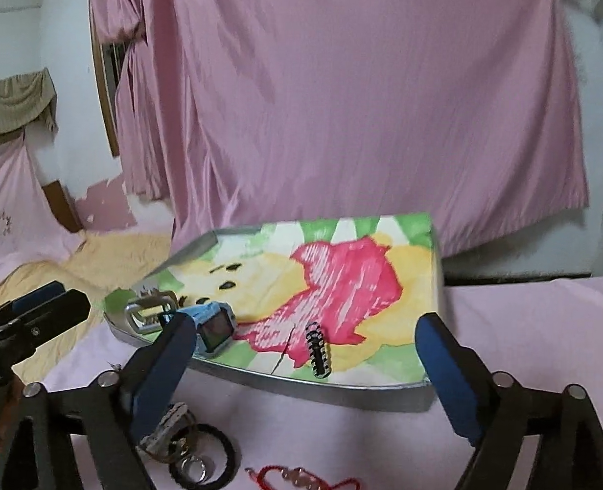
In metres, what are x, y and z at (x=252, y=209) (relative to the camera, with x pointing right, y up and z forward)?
(-0.163, 0.116, 0.987)

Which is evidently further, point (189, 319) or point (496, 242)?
point (496, 242)

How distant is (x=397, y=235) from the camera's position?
359 millimetres

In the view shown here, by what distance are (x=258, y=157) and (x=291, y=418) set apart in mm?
922

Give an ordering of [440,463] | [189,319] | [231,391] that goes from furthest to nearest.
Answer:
[231,391], [440,463], [189,319]

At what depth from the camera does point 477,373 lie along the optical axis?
0.07 m

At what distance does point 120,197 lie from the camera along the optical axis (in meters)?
1.72

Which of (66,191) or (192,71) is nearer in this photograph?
(192,71)

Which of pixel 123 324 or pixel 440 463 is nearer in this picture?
pixel 440 463

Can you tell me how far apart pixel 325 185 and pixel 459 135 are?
47.7 cm

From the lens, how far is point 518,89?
0.67 metres

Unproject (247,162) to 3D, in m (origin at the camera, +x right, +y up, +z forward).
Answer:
(-0.187, 0.285, 1.002)

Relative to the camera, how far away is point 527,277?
3.426 feet

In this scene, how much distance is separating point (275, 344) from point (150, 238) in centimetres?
156.9

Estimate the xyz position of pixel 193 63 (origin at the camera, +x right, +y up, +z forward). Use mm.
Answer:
(-399, 661, 910)

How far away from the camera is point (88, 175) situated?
177.9 centimetres

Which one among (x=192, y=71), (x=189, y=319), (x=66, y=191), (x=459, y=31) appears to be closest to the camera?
(x=189, y=319)

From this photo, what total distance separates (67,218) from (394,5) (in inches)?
103.90

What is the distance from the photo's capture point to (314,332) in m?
0.26

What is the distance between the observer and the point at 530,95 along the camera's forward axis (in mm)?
650

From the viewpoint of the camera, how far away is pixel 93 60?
1305 millimetres

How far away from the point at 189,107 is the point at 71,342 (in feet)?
3.07

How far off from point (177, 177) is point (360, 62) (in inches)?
31.03
